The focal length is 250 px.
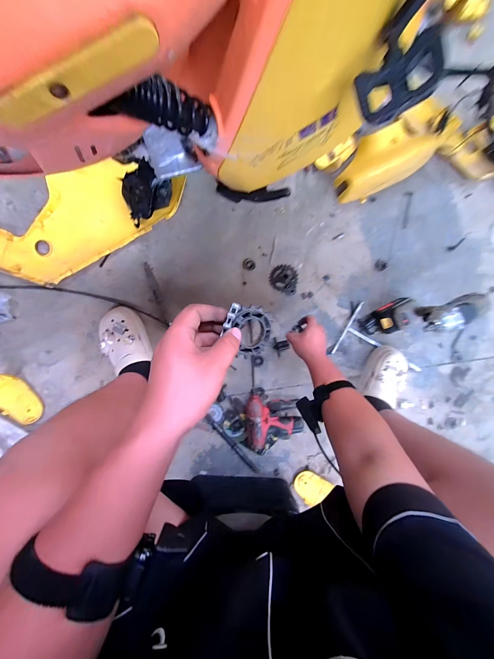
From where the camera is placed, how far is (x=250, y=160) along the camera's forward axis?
0.42 m

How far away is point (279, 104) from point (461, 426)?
1120 mm

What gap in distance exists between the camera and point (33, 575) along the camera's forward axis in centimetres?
19.2

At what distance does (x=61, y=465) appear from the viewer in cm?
26.6

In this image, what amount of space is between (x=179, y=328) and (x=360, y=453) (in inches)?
12.71

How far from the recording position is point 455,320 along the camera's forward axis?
1.877 feet

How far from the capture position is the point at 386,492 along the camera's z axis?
11.91 inches

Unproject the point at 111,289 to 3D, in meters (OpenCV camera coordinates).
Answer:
(-0.409, -0.120, 0.761)

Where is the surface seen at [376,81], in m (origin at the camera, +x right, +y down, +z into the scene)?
(0.144, -0.274, 0.280)

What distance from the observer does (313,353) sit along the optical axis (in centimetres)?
55.6

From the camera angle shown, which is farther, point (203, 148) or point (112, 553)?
point (203, 148)

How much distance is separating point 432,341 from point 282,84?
880mm

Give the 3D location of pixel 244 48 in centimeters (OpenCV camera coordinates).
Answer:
(-0.3, -29.0, 26.2)

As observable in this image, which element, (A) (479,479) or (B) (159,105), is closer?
(B) (159,105)

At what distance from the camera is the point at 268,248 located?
783 millimetres

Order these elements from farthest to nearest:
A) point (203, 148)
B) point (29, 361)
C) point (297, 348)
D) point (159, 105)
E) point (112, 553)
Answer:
point (29, 361) > point (297, 348) > point (203, 148) > point (159, 105) > point (112, 553)

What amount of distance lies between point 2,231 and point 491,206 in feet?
4.97

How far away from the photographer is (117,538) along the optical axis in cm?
20.2

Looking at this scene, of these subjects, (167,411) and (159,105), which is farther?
(159,105)

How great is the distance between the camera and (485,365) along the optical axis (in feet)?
2.97

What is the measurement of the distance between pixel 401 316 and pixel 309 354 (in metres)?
0.36

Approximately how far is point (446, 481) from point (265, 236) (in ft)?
2.30

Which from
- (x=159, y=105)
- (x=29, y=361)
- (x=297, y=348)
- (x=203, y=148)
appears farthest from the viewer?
(x=29, y=361)
